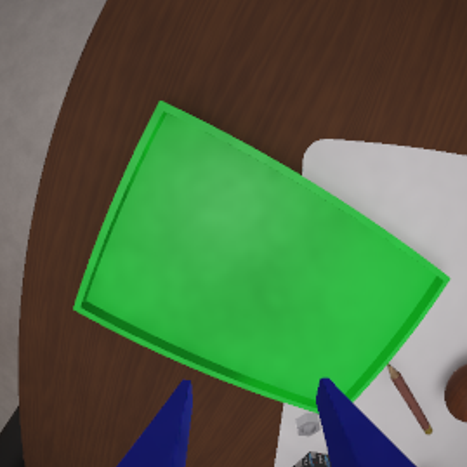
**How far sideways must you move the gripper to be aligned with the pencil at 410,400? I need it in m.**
Probably 0.149 metres to the right.

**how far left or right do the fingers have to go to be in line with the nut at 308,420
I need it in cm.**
Maybe 5.3 centimetres to the right.

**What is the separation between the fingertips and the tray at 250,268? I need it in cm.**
Looks like 8.8 centimetres.

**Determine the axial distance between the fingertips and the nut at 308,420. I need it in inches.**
About 3.1 inches, forward only.

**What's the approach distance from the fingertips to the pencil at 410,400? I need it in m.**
Roughly 0.081 metres.

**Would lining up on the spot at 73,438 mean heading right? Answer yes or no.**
No

